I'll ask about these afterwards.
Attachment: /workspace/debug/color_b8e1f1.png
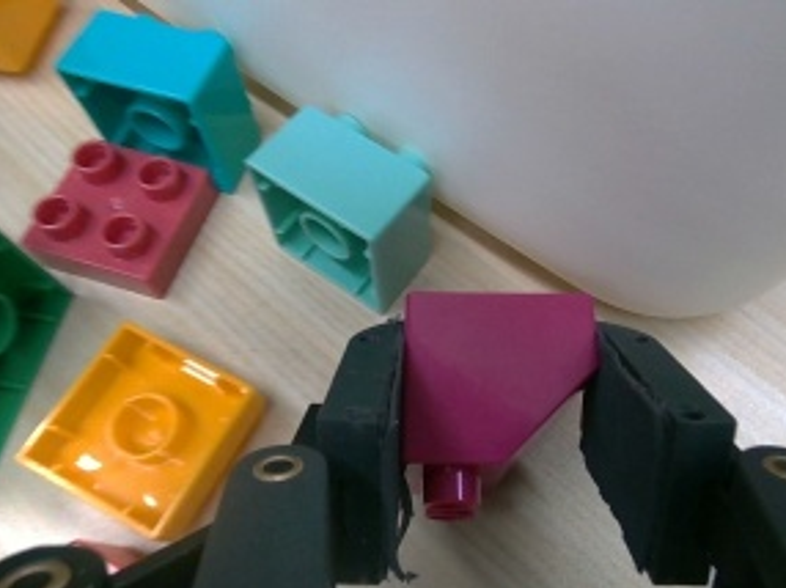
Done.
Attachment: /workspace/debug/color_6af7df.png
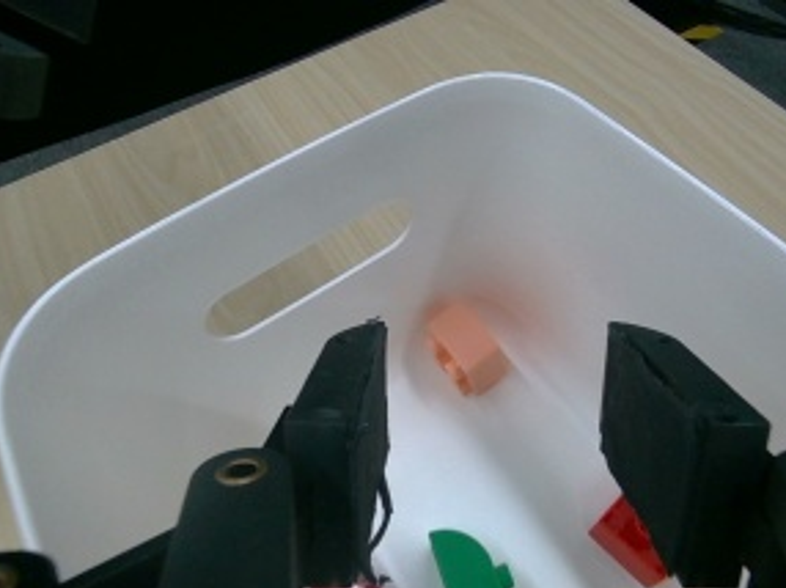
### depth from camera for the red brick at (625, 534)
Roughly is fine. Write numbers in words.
Two hundred thirty-one millimetres.

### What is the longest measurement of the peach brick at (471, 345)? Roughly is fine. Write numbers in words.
Forty-seven millimetres.

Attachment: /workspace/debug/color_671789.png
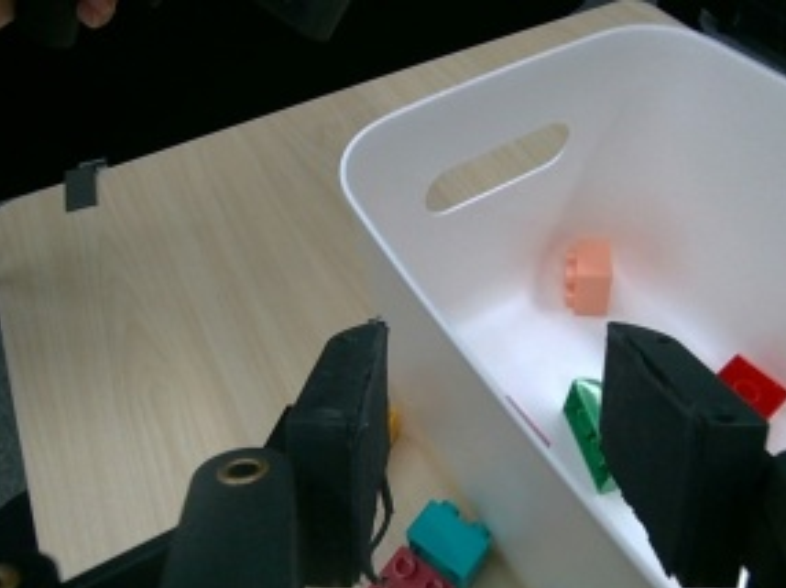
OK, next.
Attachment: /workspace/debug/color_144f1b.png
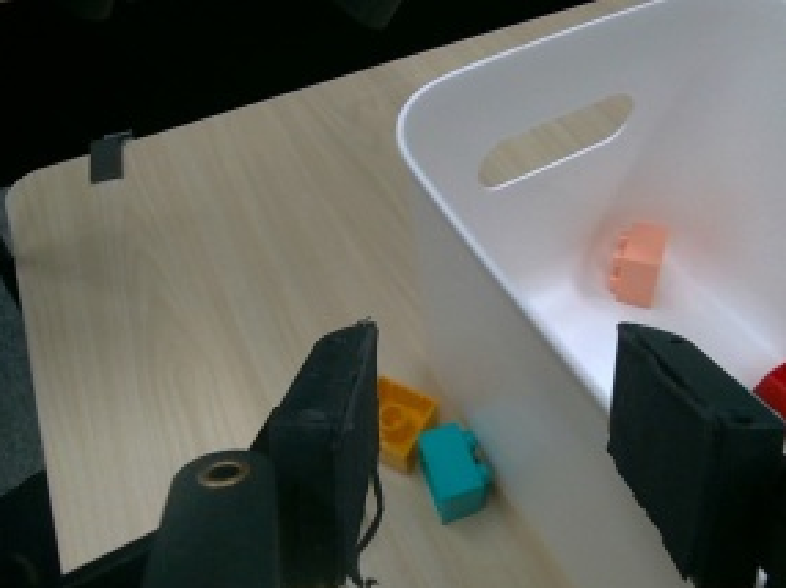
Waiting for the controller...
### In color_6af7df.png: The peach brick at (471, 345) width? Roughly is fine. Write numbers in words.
Twenty-six millimetres.

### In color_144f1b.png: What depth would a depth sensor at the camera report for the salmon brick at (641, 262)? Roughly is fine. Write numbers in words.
Three hundred five millimetres.

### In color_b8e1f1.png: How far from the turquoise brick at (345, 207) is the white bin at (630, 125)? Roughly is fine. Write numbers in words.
Fifty-three millimetres.

